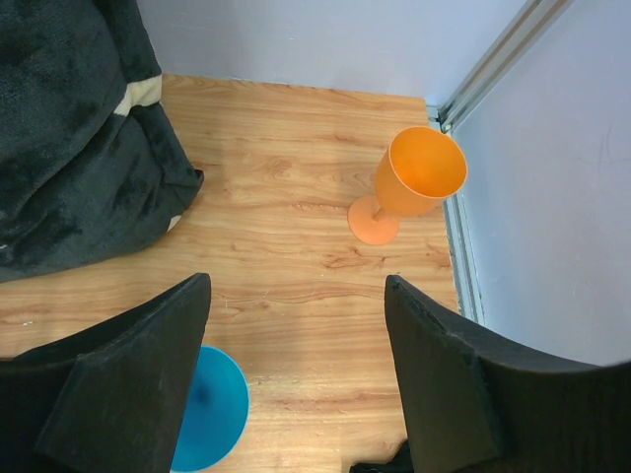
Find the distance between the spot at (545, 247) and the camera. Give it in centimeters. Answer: About 45.5 cm from the camera.
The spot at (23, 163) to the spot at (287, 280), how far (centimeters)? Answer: Just about 29.7 cm.
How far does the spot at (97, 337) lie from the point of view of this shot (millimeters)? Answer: It's 85 mm away.
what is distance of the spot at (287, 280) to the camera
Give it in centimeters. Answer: Somewhere near 48.5 cm.
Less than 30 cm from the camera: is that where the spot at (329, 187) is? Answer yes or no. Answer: No.
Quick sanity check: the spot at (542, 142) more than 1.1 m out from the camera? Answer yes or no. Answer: No.
